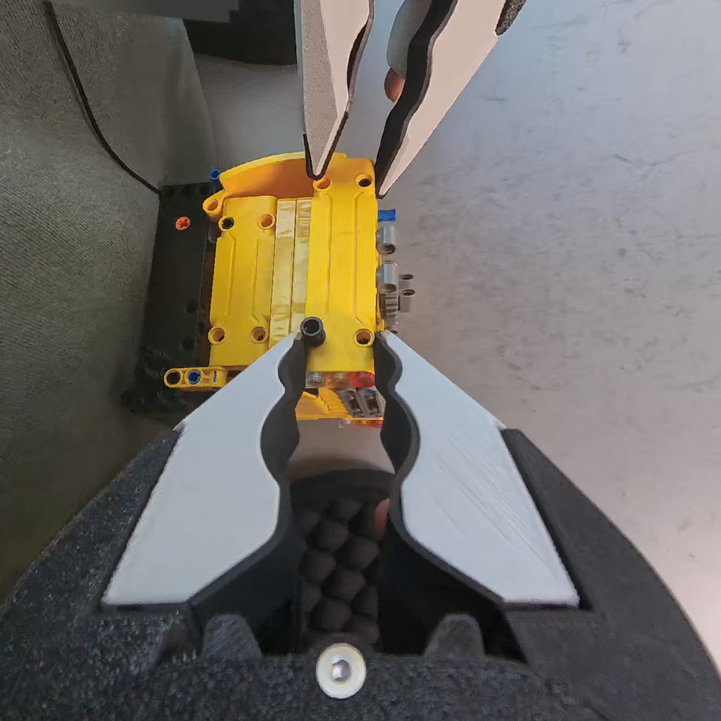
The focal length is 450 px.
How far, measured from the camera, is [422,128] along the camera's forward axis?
16.8cm

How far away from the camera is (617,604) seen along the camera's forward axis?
62 mm

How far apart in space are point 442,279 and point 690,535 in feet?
0.584

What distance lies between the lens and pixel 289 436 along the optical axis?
0.340ft

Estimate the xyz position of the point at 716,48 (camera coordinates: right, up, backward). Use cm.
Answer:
(20.2, 17.6, -27.1)

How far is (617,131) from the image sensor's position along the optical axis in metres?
0.266

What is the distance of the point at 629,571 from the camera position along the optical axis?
67 millimetres

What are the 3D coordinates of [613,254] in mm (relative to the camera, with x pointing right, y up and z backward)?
(138, 56, -252)

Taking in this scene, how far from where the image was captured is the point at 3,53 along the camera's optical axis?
126mm

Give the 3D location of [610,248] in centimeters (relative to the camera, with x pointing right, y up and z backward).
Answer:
(13.6, 6.0, -25.3)

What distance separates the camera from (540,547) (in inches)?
2.74

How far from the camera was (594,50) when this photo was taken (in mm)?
277

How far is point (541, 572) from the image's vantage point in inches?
2.59
